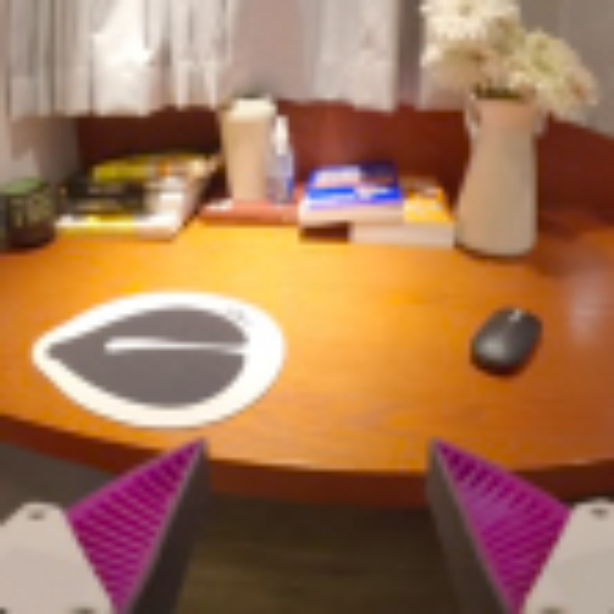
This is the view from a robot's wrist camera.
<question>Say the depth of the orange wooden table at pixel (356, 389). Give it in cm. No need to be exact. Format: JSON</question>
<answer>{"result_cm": 42}</answer>
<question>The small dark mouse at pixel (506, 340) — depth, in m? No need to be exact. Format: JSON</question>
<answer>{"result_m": 0.44}</answer>
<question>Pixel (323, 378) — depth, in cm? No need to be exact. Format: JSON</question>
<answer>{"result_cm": 43}</answer>
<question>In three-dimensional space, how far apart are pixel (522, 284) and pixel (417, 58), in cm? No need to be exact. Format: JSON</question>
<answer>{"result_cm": 36}</answer>
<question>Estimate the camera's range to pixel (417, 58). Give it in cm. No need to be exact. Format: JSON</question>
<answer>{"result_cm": 63}</answer>
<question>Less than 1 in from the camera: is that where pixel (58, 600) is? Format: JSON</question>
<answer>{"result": false}</answer>
